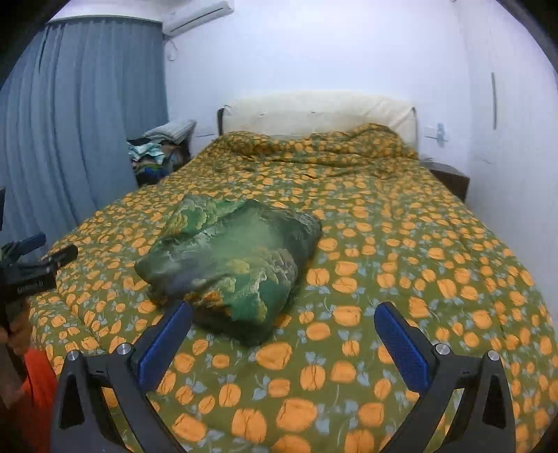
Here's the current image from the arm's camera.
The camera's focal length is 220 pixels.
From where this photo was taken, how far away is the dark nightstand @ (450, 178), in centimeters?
Close to 128.1 cm.
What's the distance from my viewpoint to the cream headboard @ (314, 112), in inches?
That's 60.2 in.
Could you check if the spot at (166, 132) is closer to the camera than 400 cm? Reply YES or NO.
YES
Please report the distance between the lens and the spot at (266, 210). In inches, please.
18.2 in from the camera.
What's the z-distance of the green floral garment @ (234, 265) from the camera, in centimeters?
About 32.9 cm.
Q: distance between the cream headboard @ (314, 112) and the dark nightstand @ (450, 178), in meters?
Somewhere around 1.253 m.
